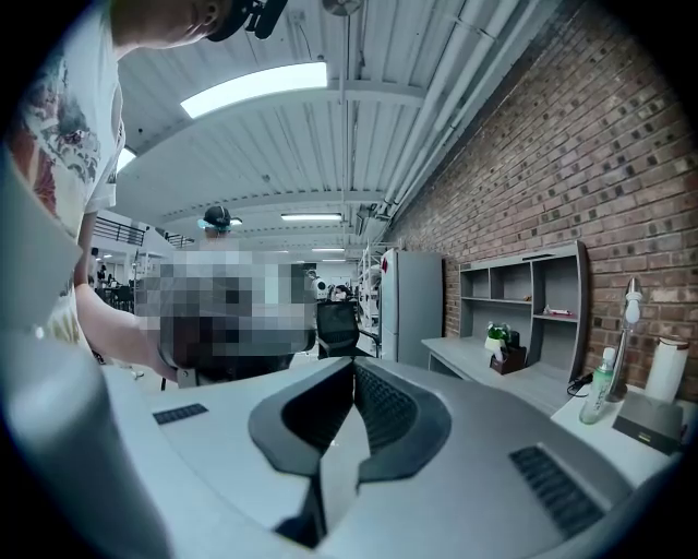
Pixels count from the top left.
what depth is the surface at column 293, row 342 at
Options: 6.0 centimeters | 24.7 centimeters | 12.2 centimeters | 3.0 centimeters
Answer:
12.2 centimeters
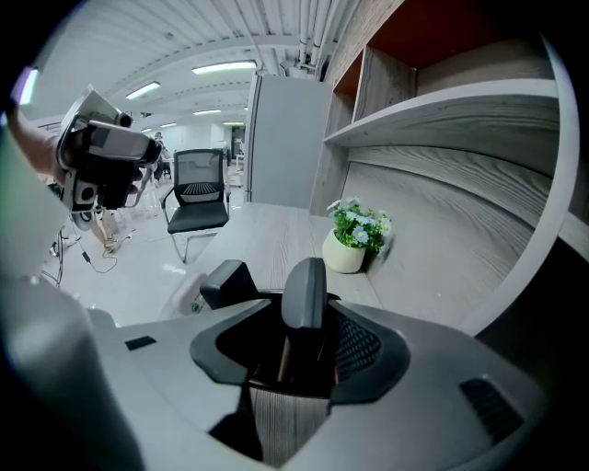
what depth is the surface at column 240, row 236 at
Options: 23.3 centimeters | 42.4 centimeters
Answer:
42.4 centimeters
